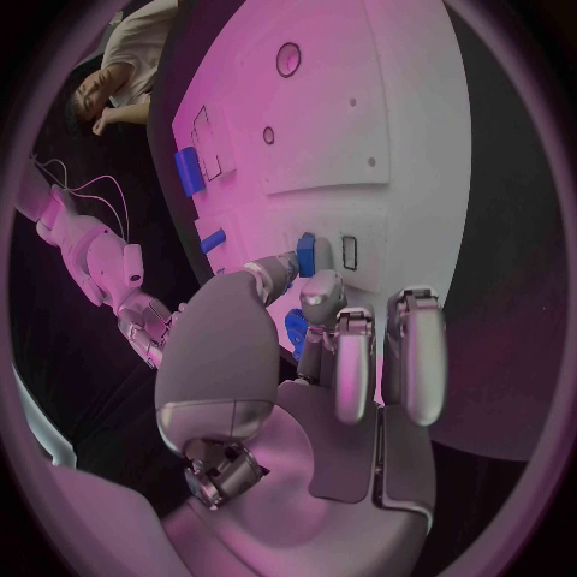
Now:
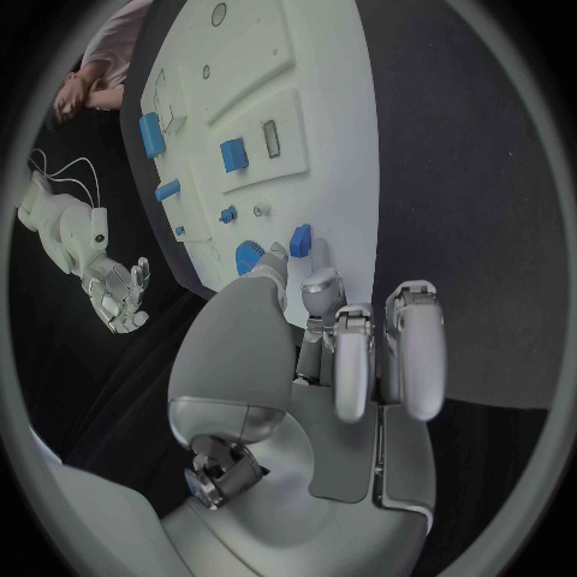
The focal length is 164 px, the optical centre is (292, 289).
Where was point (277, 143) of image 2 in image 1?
[355, 259]
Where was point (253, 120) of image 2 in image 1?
[330, 225]
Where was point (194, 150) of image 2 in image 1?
[245, 211]
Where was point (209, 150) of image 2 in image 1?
[267, 222]
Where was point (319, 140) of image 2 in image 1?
[396, 269]
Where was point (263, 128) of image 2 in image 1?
[342, 239]
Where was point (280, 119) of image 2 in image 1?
[364, 241]
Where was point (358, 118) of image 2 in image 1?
[437, 264]
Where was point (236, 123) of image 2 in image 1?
[307, 215]
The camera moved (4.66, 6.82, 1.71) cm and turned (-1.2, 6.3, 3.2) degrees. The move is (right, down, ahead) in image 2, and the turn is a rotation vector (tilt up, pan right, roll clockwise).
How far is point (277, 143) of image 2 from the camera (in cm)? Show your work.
Same point in image 1: (355, 259)
Lens distortion: too large to triangulate
Depth by eye ≈ 10.9 cm
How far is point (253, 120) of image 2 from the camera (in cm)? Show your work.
Same point in image 1: (330, 225)
Lens distortion: too large to triangulate
Depth by eye ≈ 10.6 cm
